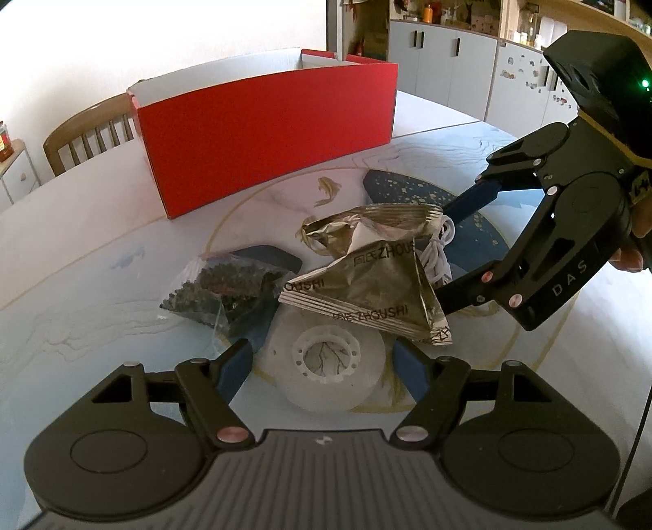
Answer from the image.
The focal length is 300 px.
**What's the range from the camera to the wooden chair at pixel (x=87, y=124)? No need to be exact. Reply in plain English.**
The wooden chair at pixel (x=87, y=124) sits 0.70 meters from the camera.

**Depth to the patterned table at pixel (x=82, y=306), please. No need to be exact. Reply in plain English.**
From the viewpoint of this photo, the patterned table at pixel (x=82, y=306) is 0.19 meters away.

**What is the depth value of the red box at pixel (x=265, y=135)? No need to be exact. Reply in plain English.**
The distance between the lens and the red box at pixel (x=265, y=135) is 0.26 meters.

